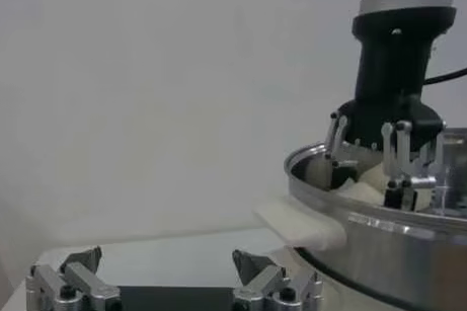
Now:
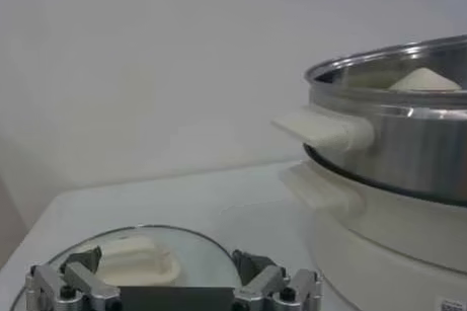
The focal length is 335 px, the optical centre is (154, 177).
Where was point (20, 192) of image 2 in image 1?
[7, 248]
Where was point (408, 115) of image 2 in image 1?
[375, 225]
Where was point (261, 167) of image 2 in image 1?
[248, 230]
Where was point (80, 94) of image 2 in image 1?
[72, 155]
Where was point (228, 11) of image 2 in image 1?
[215, 84]
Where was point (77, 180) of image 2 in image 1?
[65, 238]
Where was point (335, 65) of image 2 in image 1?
[312, 151]
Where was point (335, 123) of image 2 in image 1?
[311, 222]
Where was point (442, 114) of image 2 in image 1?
[405, 230]
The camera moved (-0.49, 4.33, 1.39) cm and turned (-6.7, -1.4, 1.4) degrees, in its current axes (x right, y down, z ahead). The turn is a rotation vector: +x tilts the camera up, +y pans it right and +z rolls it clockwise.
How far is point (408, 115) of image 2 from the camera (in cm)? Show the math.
Same point in image 1: (375, 225)
Lens distortion: small
Without the rotation = (375, 225) rotated by (6.7, 1.4, -1.4) degrees = (386, 180)
Parallax in y = 180 − 115 = 65 px
Pixels from centre = 180 − 177 = 3 px
Depth = (focal length × move down − pixels from centre × move ahead) ÷ parallax = (335 × 4.33 − 3 × 1.39) ÷ 65 = (1450.55 − 4.17) ÷ 65 = 1446.38 ÷ 65 = 22.3 cm
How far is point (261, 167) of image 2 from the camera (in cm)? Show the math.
Same point in image 1: (248, 230)
Lens distortion: small
Without the rotation = (248, 230) rotated by (6.7, 1.4, -1.4) degrees = (257, 188)
Parallax in y = 188 − 167 = 21 px
Pixels from centre = 188 − 177 = 11 px
Depth = (focal length × move down − pixels from centre × move ahead) ÷ parallax = (335 × 4.33 − 11 × 1.39) ÷ 21 = (1450.55 − 15.29) ÷ 21 = 1435.26 ÷ 21 = 68.3 cm
